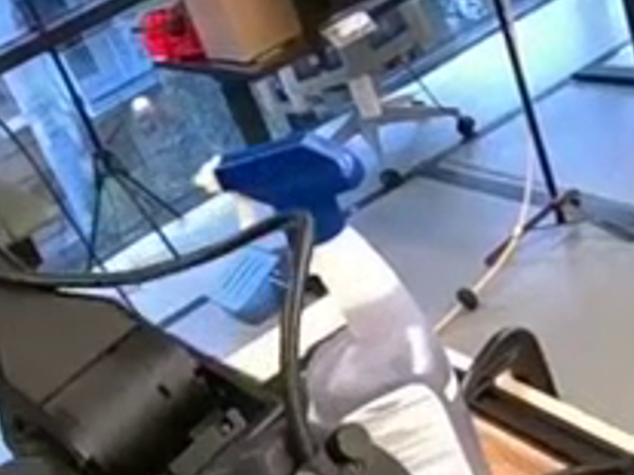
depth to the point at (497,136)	11.9 feet
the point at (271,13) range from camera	8.2 feet
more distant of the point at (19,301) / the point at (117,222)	The point at (117,222)
